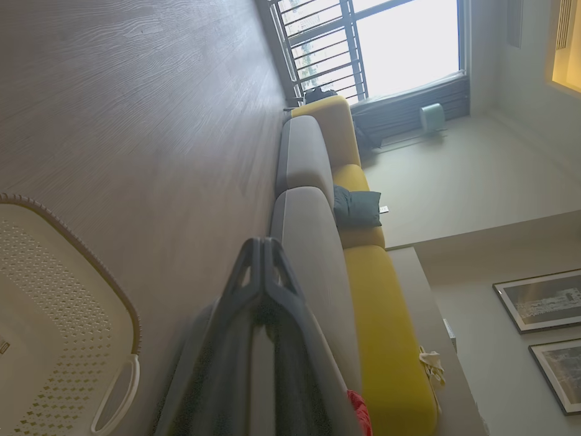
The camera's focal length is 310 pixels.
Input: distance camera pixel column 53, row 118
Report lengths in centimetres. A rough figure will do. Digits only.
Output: 55
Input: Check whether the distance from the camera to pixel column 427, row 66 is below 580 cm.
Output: yes
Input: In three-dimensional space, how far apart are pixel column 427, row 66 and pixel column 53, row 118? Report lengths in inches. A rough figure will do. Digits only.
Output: 153
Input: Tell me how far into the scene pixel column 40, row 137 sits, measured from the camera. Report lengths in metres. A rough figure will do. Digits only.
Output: 0.51
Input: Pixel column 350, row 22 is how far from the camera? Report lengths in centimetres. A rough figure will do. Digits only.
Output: 327
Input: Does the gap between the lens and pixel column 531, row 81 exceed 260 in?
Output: no
